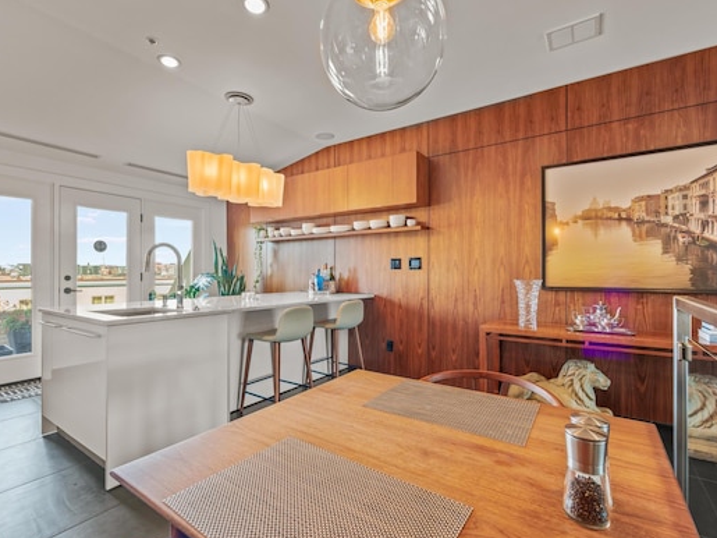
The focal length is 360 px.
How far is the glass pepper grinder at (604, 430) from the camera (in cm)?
68.5
